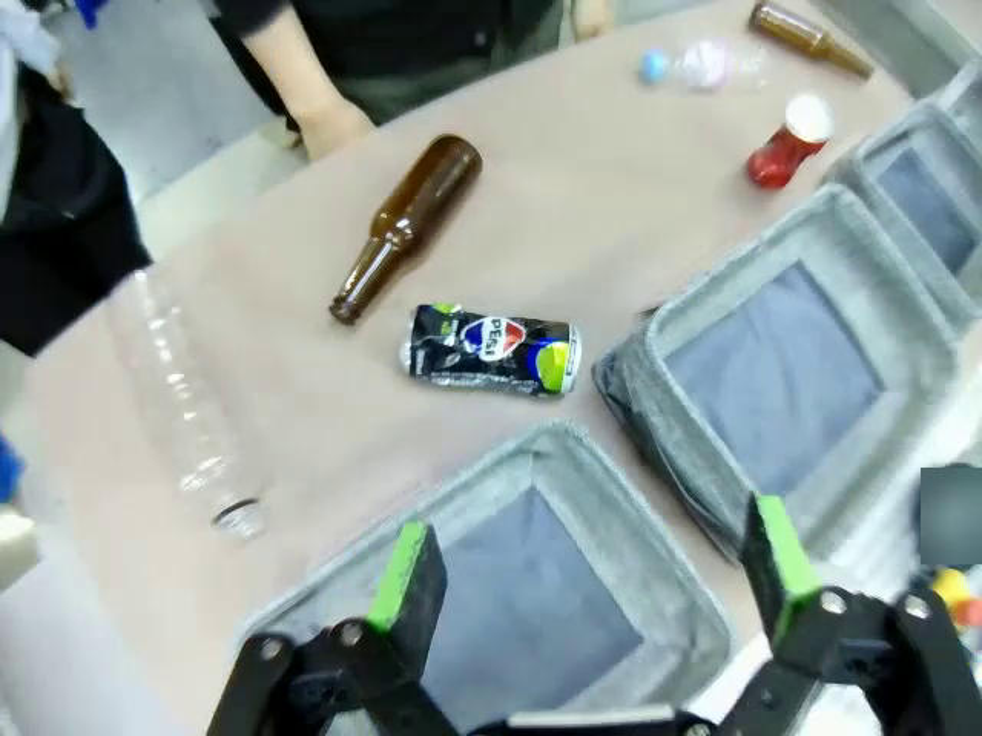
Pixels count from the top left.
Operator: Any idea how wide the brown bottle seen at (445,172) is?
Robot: 5.0 centimetres
